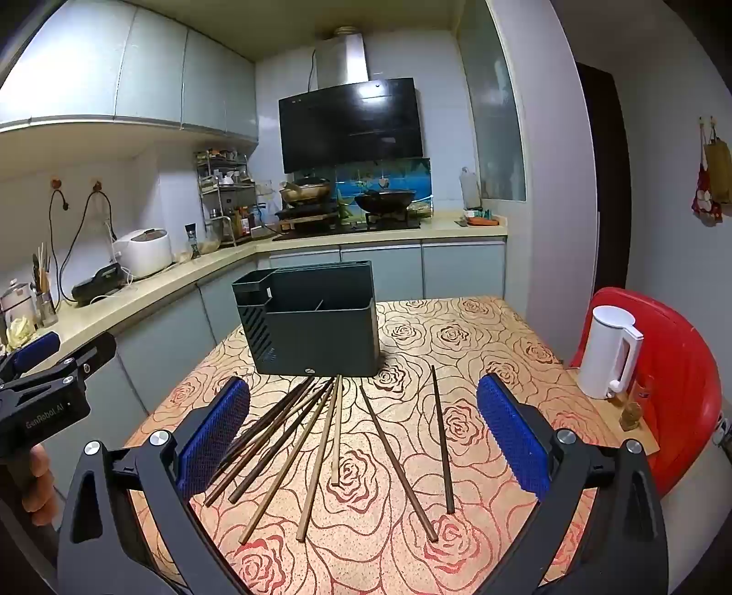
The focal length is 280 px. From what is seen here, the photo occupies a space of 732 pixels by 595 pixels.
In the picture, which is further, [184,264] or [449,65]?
[449,65]

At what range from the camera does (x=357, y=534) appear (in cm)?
18.6

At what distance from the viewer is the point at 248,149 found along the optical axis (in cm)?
164.3

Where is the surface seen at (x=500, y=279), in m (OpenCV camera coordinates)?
(0.633, -0.094, 1.194)

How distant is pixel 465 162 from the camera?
1.514m

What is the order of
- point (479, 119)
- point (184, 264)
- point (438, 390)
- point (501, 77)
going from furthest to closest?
point (479, 119) → point (184, 264) → point (501, 77) → point (438, 390)

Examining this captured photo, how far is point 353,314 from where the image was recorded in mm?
387

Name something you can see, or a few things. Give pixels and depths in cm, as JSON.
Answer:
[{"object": "dark holder", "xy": [316, 321], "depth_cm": 39.9}]

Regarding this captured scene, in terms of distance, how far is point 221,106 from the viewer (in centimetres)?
120.0

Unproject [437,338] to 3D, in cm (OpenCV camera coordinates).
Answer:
(13.7, 7.1, 51.2)

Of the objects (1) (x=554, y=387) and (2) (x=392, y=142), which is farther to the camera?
(2) (x=392, y=142)

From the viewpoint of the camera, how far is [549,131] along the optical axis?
692mm

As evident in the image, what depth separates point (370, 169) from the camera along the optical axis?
162.8 centimetres

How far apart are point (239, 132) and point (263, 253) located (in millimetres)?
871

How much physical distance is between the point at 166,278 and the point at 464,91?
75.04 inches

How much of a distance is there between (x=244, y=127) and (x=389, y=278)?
4.493ft

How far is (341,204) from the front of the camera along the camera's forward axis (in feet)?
5.711

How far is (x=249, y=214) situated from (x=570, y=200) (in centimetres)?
171.9
